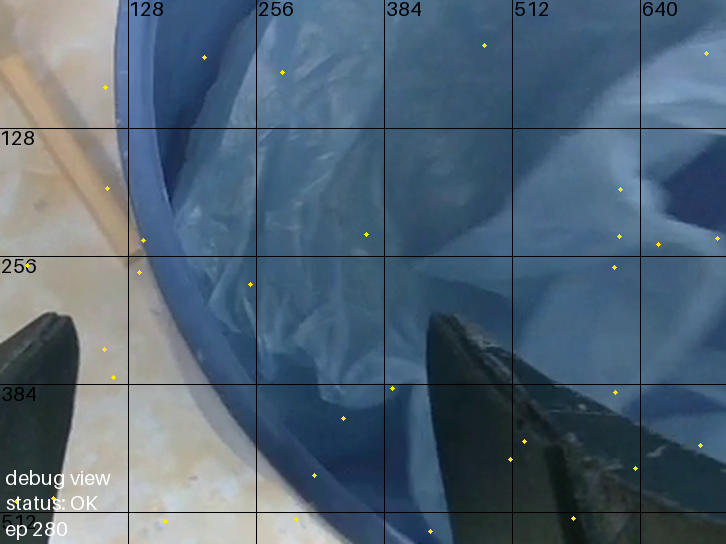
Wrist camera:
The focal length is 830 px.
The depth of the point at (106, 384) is 40.5cm.
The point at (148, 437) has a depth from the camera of 40.5cm.
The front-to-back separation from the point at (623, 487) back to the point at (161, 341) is 33.8cm.
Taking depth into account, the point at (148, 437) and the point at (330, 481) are 27.4cm apart.
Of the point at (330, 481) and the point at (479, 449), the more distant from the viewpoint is the point at (330, 481).
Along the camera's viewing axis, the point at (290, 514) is 41.6cm out.
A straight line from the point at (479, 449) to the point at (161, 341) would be 32.2cm long.
